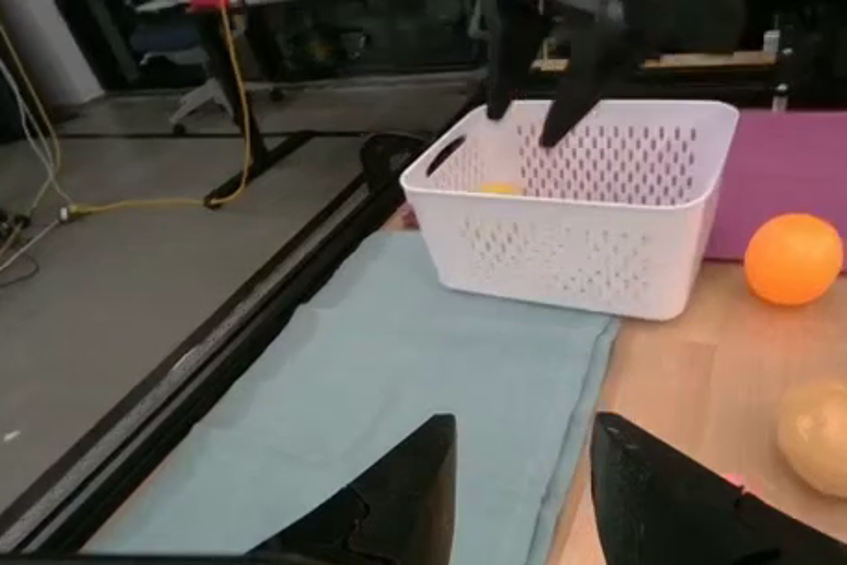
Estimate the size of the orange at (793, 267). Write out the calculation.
Physical size ≈ 5.3 cm
Edge pixels: (793, 213), (793, 304)
Apparent size = 304 - 213 = 91 px
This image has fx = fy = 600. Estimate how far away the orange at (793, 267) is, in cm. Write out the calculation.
Depth = focal length × physical size / apparent size = 600 × 5.3 / 91 = 34.9 cm
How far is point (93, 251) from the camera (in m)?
2.490
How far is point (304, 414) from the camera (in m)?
0.354
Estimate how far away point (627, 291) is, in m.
0.357
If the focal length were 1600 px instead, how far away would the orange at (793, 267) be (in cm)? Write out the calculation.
Depth = focal length × physical size / apparent size = 1600 × 5.3 / 91 = 93.2 cm
